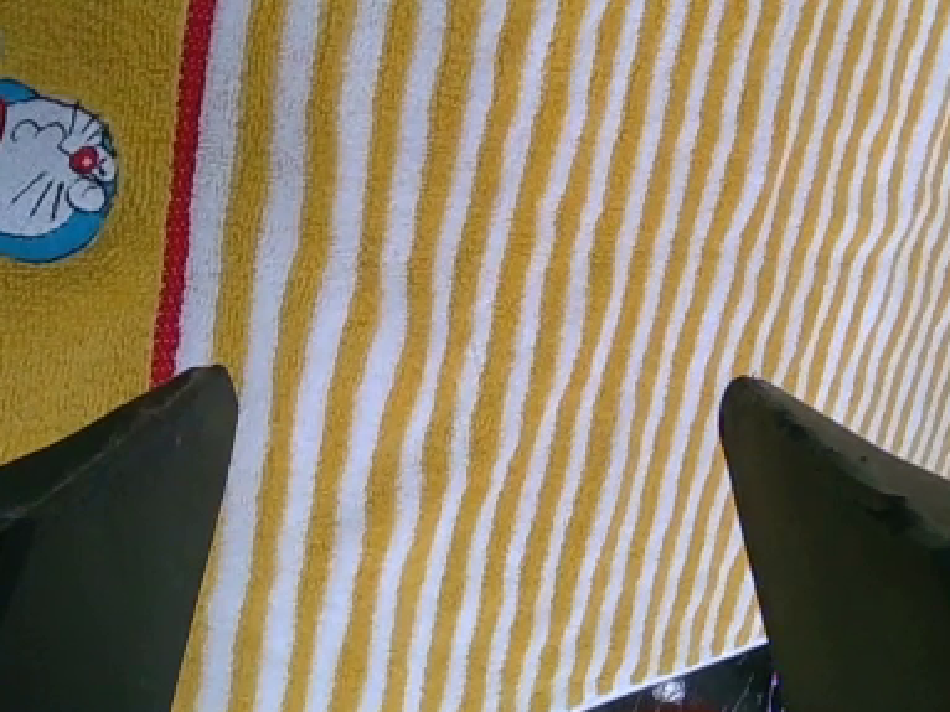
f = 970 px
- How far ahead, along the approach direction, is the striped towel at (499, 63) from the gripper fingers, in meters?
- 0.112 m
